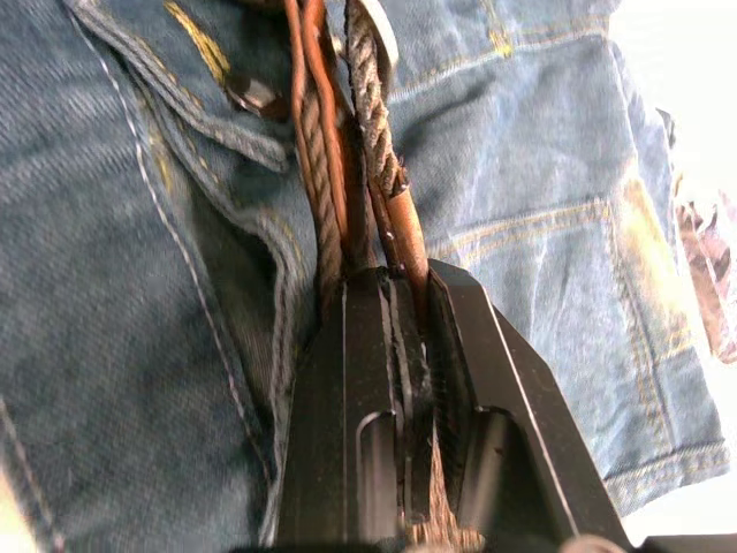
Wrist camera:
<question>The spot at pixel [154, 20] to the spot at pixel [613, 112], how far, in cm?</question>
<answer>Somewhere around 25.8 cm.</answer>
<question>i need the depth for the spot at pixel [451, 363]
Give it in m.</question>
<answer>It's 0.065 m away.</answer>
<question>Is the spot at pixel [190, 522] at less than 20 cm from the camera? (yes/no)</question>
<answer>Yes.</answer>
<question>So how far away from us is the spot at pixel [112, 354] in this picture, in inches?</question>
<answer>It's roughly 3.7 in from the lens.</answer>
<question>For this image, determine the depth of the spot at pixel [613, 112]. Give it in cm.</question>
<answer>Around 27.0 cm.</answer>
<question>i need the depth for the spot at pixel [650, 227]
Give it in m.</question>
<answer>That's 0.282 m.</answer>
